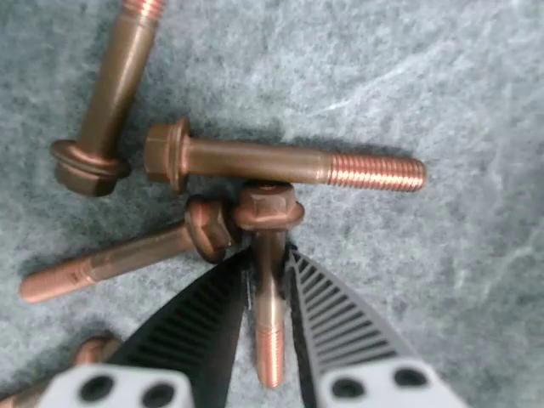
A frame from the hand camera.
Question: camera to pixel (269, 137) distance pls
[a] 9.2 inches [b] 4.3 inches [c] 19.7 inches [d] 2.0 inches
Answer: [b]

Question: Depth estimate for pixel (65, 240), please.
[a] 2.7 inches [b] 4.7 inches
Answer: [b]

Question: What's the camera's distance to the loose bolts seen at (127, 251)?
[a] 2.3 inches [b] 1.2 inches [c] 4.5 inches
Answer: [c]

